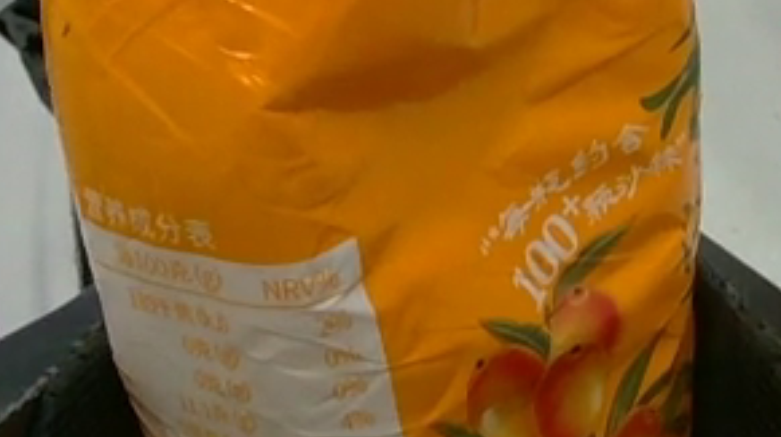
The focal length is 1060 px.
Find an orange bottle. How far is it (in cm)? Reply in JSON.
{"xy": [374, 41], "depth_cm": 7.7}
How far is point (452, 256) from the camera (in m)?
0.08
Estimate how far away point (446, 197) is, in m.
0.08
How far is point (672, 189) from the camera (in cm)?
9.8
